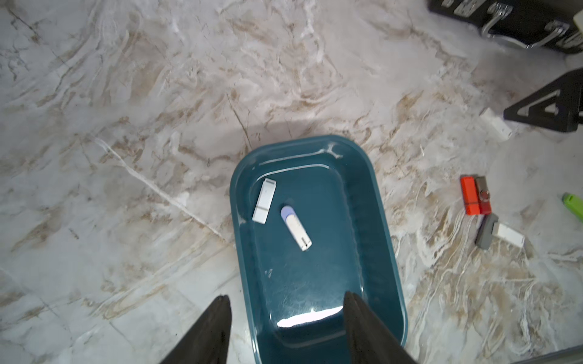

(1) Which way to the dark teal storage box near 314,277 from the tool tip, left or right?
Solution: Right.
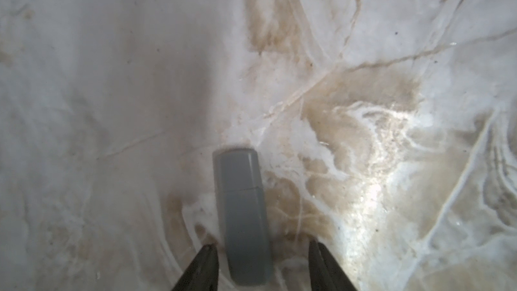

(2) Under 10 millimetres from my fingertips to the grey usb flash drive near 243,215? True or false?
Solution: False.
